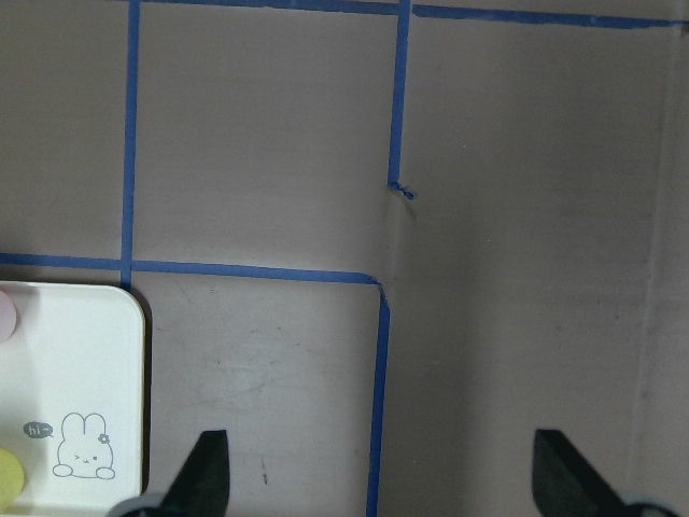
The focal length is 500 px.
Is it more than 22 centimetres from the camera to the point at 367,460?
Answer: yes
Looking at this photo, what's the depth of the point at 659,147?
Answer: 44.2 centimetres
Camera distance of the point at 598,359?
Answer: 45.6 centimetres
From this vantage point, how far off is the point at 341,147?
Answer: 44.5 centimetres
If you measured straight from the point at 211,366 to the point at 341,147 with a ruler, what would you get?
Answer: 23.4 centimetres
